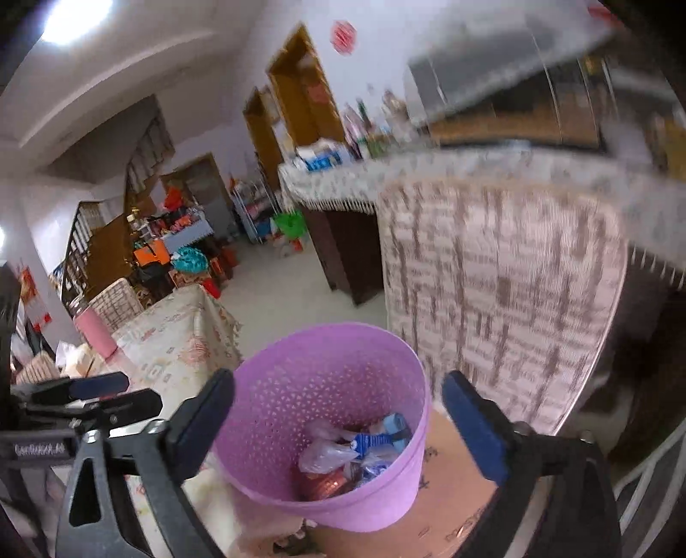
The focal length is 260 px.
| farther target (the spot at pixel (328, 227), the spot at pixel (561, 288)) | The spot at pixel (328, 227). |
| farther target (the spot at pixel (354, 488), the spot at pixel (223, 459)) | The spot at pixel (354, 488). |
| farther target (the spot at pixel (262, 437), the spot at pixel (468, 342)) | The spot at pixel (468, 342). |
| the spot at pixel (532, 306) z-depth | 26.2 centimetres. |
